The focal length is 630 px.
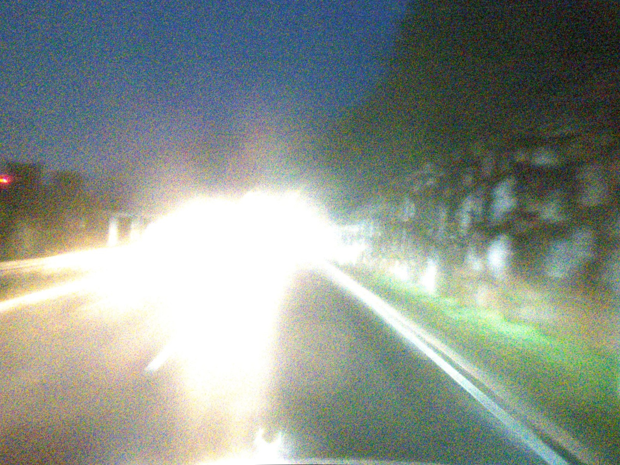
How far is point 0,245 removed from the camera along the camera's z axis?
45.4ft

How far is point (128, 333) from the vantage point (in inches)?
336

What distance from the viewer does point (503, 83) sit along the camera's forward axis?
2346 centimetres

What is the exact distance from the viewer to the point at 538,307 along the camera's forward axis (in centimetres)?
815

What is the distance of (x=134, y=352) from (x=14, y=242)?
28.0 ft

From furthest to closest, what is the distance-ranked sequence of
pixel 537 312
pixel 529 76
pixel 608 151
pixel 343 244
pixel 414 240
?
pixel 343 244
pixel 529 76
pixel 414 240
pixel 537 312
pixel 608 151

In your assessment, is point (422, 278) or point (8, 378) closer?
point (8, 378)

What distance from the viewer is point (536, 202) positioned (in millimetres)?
8825

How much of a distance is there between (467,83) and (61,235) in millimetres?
15637

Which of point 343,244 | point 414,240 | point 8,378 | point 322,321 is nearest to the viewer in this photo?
point 8,378

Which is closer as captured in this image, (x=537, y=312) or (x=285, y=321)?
(x=537, y=312)

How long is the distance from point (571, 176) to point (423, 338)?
9.61 ft

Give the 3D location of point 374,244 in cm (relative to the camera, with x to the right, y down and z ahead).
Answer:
(246, 45, 2387)

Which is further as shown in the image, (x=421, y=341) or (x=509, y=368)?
(x=421, y=341)

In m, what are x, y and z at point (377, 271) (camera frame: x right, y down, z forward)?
(2.24, 1.21, 20.74)

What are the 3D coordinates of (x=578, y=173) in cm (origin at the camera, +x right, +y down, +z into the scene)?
(331, -70, 775)

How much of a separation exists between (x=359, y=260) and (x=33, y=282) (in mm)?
14860

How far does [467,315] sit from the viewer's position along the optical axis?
988 centimetres

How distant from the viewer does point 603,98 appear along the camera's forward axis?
745 centimetres

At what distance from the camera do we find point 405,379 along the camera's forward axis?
6.61 m

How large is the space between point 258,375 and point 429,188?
10.5 meters

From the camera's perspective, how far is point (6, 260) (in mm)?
14091

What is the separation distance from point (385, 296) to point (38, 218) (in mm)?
9011
